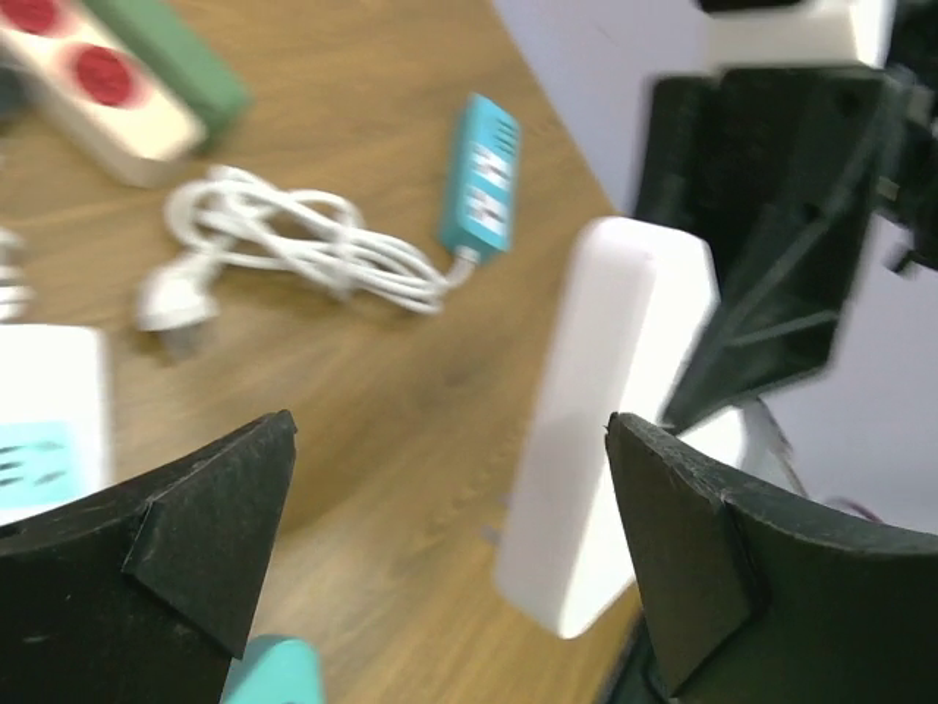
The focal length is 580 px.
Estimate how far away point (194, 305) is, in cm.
29.4
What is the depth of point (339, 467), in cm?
35.1
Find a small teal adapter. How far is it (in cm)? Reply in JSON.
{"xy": [484, 173], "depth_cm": 48.4}
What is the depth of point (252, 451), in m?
0.123
